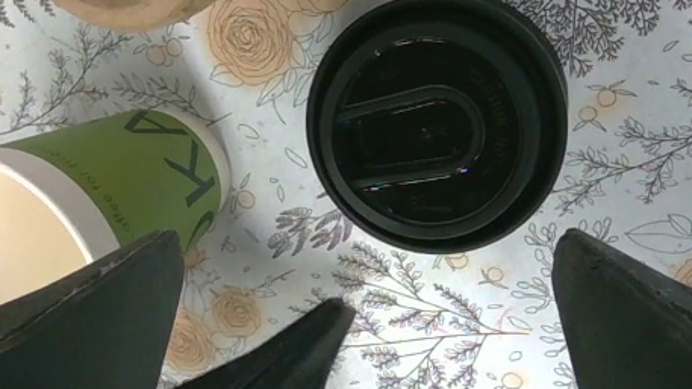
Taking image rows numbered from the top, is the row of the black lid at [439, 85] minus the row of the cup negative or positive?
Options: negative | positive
negative
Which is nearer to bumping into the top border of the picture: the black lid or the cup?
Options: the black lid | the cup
the black lid
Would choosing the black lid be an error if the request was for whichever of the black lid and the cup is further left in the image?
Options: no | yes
yes
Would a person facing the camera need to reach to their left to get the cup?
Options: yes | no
no
